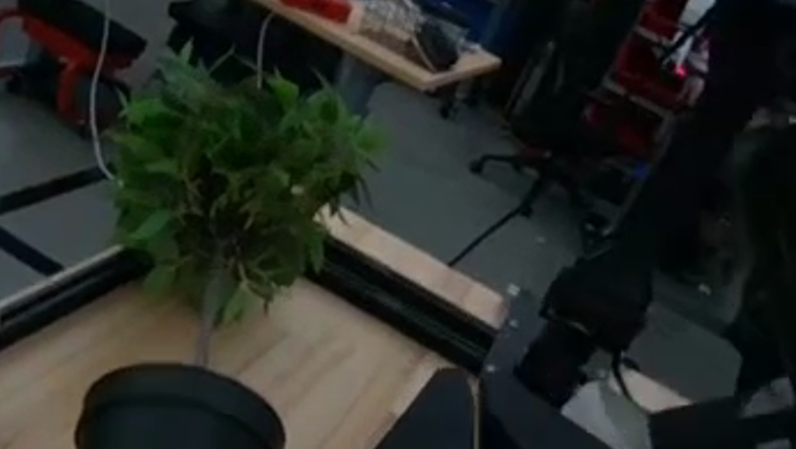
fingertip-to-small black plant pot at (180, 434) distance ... 12.3 inches
